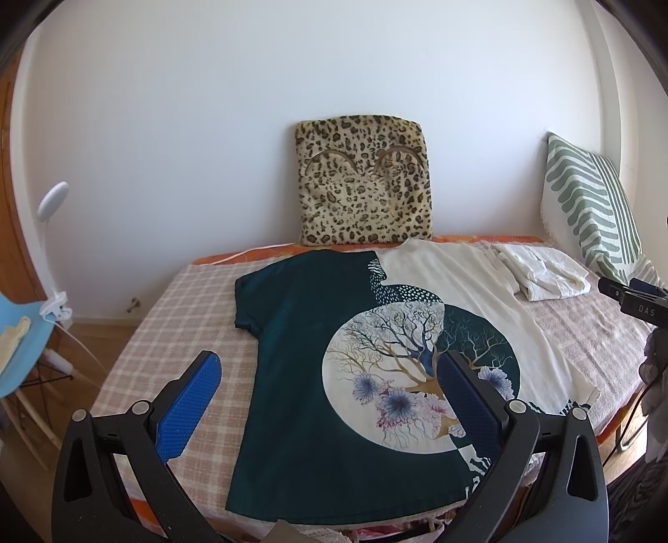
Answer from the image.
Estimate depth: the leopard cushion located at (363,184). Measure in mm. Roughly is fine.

~626 mm

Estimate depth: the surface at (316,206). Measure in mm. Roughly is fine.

~642 mm

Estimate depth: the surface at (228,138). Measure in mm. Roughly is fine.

~577 mm

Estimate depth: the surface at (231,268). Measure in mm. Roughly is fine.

~600 mm

